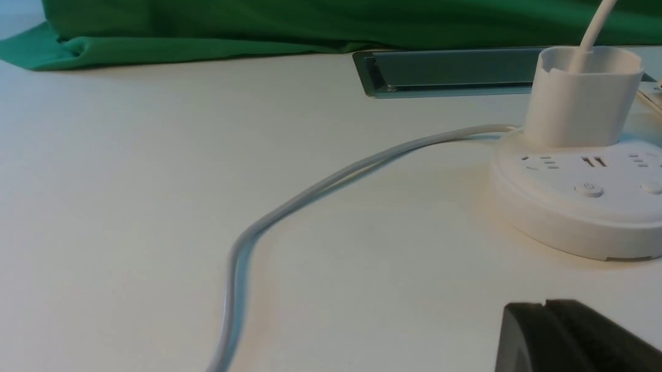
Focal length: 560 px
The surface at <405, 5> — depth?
I'd say 23.4 inches.

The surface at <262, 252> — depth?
I'd say 13.8 inches.

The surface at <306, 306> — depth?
I'd say 12.4 inches.

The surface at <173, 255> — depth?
I'd say 13.8 inches.

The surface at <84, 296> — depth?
I'd say 12.6 inches.

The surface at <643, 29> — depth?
I'd say 24.6 inches.

